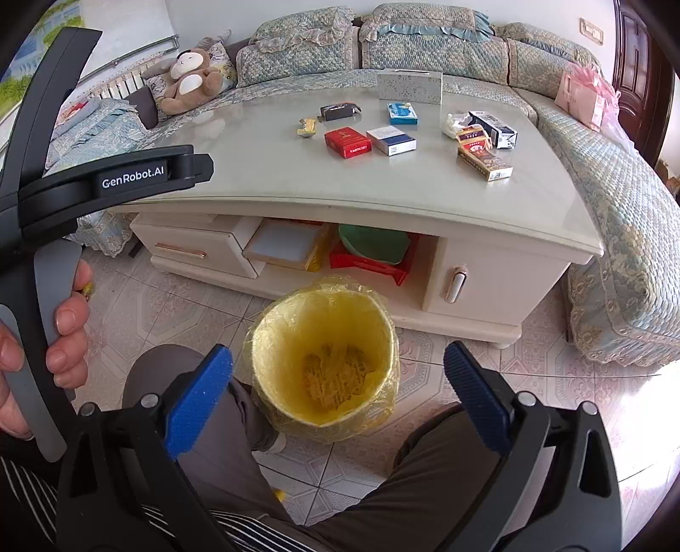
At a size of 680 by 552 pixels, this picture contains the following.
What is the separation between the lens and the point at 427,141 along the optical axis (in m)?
0.45

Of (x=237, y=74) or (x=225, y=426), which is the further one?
(x=237, y=74)

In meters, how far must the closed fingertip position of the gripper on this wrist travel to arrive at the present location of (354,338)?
0.47

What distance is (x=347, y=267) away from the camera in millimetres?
725

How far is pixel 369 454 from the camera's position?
52.7 centimetres

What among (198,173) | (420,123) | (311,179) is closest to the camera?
(198,173)

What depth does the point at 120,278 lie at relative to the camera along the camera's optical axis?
1035 mm

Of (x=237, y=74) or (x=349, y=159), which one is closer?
(x=349, y=159)

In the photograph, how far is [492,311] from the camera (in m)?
0.54

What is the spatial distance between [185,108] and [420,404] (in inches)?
83.44

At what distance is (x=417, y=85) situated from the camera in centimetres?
57.1

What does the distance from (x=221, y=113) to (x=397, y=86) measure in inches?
27.45

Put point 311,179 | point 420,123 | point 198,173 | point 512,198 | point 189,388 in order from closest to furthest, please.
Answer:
point 189,388
point 198,173
point 512,198
point 311,179
point 420,123

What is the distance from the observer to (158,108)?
143.4cm

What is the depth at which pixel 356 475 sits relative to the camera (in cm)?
49.6

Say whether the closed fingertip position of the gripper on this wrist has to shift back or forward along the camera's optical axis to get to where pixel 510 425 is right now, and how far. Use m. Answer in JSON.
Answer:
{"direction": "back", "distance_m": 0.069}

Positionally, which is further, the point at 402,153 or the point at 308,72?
the point at 308,72

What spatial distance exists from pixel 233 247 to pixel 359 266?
13.40 inches

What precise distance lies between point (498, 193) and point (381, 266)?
33.9cm

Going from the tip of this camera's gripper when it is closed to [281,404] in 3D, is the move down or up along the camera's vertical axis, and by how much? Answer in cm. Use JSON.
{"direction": "down", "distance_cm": 17.4}

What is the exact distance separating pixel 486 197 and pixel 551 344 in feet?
2.02

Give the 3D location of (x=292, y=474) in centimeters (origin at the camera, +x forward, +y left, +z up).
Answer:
(51.0, 12.3, -51.3)

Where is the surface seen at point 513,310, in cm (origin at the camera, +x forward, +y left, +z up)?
(50.7, -40.3, -8.7)

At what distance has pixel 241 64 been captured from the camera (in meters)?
1.39

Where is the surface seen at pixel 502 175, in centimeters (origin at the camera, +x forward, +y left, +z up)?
(35.1, -26.8, 16.2)

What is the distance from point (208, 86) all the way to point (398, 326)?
185.0 centimetres

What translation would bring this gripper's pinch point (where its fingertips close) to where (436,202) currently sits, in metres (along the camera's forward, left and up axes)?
(0.210, -0.133, 0.135)
